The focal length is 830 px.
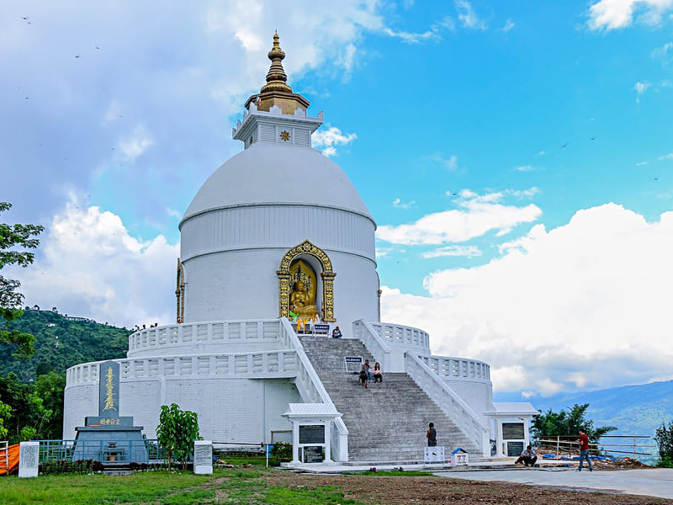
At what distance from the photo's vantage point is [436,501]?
12533mm

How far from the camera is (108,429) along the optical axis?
19768mm

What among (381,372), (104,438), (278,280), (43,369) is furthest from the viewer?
(43,369)

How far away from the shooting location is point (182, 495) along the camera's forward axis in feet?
43.4

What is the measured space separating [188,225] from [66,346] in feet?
92.3

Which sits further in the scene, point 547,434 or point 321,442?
point 547,434

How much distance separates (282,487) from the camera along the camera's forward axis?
14.5 m

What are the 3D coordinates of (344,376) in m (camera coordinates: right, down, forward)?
(0.23, 3.65, 24.32)

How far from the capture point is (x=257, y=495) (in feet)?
44.0

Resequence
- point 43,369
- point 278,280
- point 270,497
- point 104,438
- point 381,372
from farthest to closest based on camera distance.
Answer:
point 43,369, point 278,280, point 381,372, point 104,438, point 270,497

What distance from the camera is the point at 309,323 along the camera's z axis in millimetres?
29080

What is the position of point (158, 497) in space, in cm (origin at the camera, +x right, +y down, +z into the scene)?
(-282, 389, 1307)

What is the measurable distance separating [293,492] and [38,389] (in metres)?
29.5

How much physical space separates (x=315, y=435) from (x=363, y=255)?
44.9 feet

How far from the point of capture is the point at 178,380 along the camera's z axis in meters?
24.5

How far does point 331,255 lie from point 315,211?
5.78ft

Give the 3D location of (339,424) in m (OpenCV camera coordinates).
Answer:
(0.07, 4.11, 19.76)

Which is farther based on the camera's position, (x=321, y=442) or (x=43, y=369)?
(x=43, y=369)

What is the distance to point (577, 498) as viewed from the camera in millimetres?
12915

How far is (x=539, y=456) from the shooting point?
24.4m

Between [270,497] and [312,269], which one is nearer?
[270,497]

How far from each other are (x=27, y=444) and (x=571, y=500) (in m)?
10.6

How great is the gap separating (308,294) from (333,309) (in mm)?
1164
